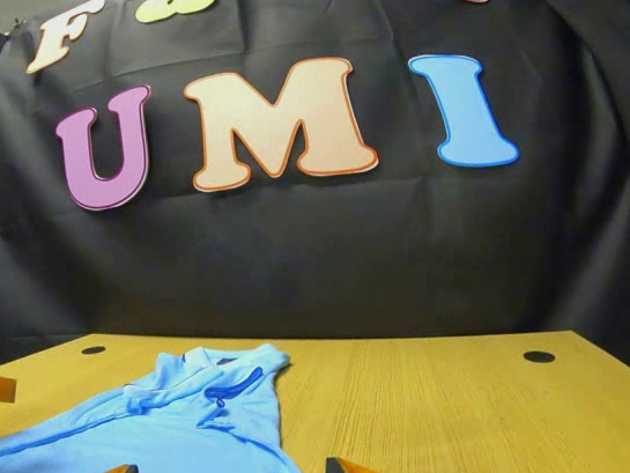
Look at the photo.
What is the distance between the camera and the point at (88, 206)? Tell me briefly. 0.729 meters from the camera.
Checking: how far is the point at (345, 211) from my camera right now? Tell me briefly. Maybe 0.684 meters.
Could you work out the distance between the point at (198, 176) and the point at (223, 241)? Tell me briefly. Just about 0.162 meters.
